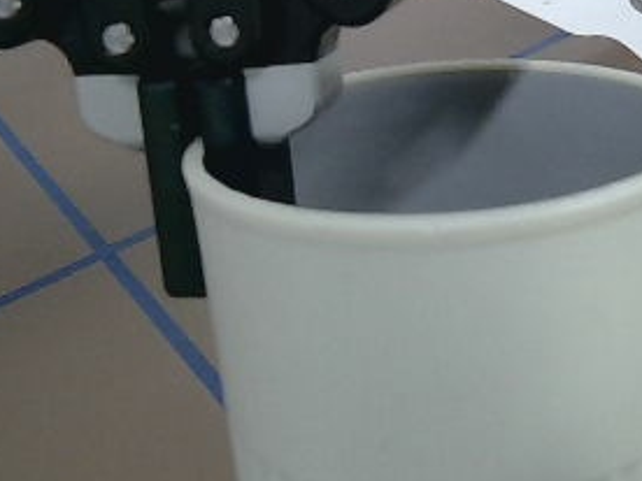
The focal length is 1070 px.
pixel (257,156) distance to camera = 18.6 centimeters
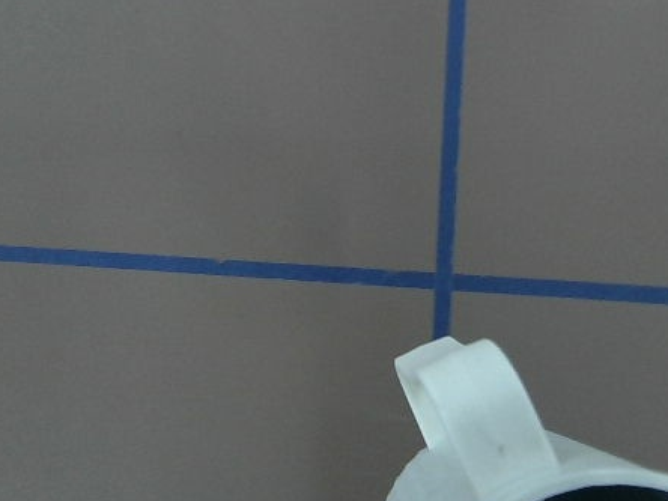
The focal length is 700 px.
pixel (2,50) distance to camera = 45.3 centimeters
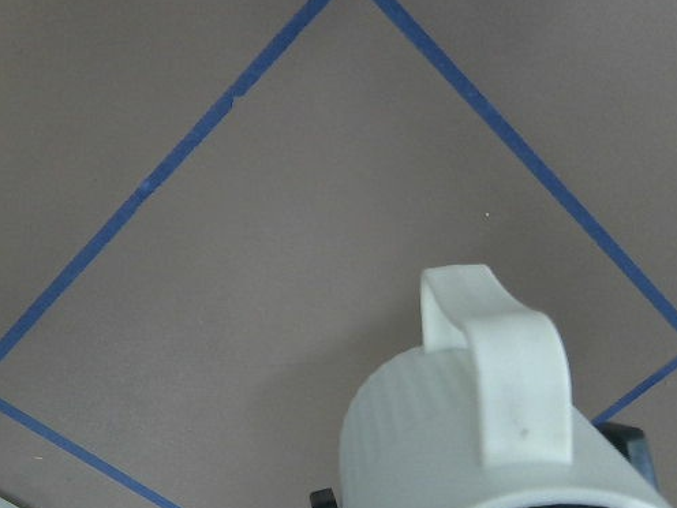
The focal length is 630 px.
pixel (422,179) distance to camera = 42.6 centimeters
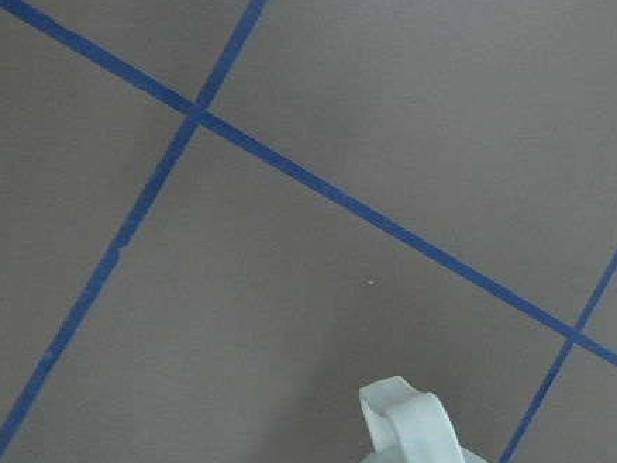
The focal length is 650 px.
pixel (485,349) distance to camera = 55.7 centimeters
